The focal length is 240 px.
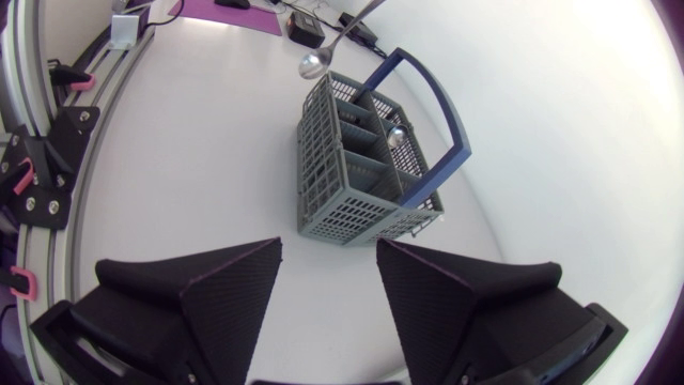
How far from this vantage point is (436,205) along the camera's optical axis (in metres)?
0.288

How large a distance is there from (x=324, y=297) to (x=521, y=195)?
2.067 ft

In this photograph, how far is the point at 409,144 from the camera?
0.360 metres

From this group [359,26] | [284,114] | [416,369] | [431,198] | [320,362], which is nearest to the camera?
[416,369]

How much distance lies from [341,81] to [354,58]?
51.8 centimetres

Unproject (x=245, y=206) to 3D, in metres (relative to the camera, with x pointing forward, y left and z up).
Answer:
(0.284, 0.106, -0.033)

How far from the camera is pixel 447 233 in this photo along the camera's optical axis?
0.473 metres

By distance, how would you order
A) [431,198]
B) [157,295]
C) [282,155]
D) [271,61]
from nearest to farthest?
[157,295], [431,198], [282,155], [271,61]

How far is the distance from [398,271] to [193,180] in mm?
264

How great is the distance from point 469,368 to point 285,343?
22.8cm

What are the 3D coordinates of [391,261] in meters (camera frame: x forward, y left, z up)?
(0.098, -0.025, -0.035)

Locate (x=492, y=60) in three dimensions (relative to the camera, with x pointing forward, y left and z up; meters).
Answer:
(0.610, -0.534, 0.400)

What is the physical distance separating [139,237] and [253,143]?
21.0 centimetres

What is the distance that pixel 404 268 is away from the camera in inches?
3.32

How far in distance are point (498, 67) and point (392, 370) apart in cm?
84.8

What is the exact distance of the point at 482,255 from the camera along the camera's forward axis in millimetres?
508

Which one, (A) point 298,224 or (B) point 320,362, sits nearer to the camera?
(B) point 320,362

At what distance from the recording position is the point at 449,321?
0.053m

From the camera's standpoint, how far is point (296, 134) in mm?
404

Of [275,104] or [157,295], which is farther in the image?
[275,104]

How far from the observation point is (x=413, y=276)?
7.6cm

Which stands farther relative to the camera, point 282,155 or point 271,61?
point 271,61

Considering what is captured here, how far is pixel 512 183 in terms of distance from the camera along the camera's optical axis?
573 mm
